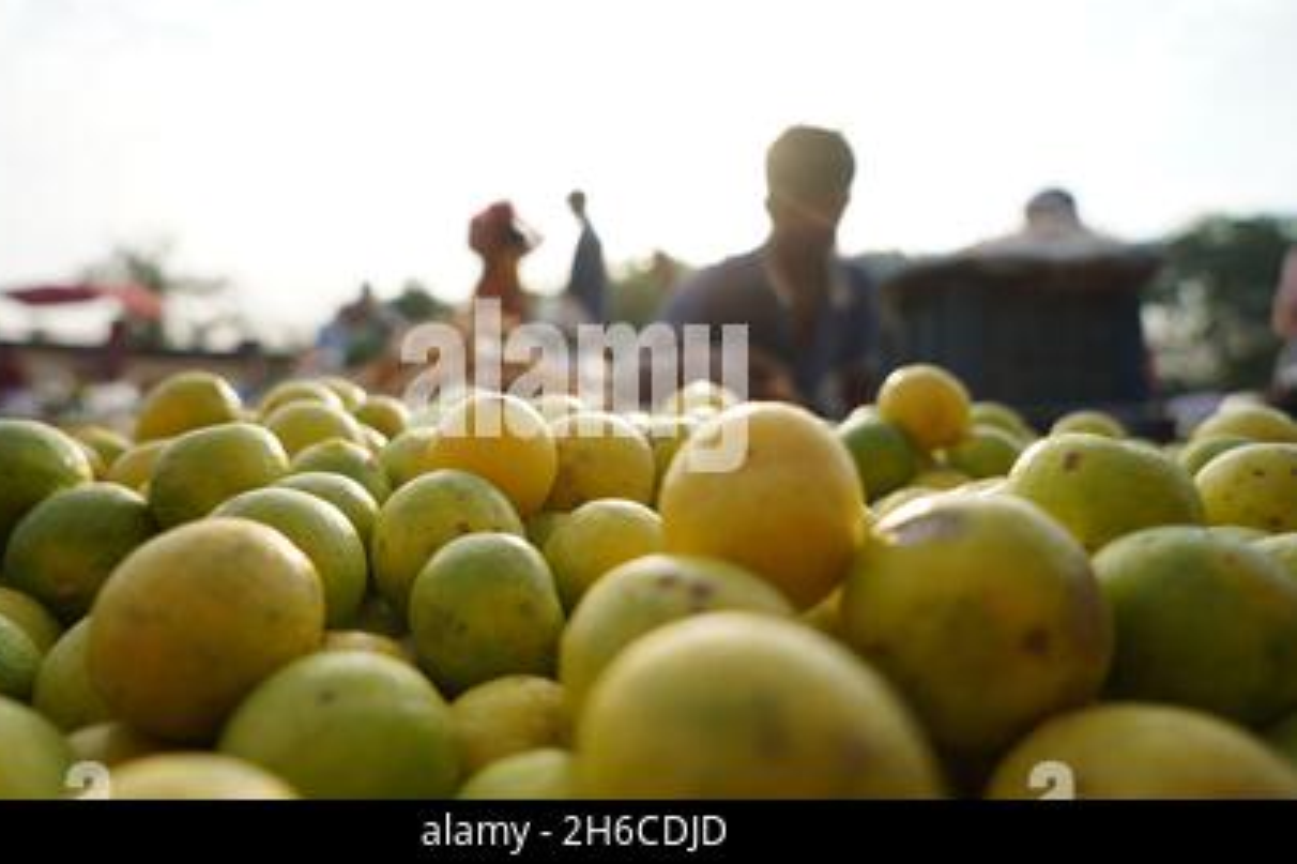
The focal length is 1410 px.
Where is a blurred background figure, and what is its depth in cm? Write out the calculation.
Location: (797, 284)
Edges: (794, 130), (797, 399)
Apparent size = √((797 − 794)² + (399 − 130)²) = 269 px
Actual size ≈ 60.0 cm
Distance = focal length × actual size / apparent size = 1410 × 60.0 / 269 = 314.5 cm
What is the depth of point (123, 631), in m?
1.382
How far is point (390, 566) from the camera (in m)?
1.640
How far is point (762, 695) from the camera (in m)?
1.198
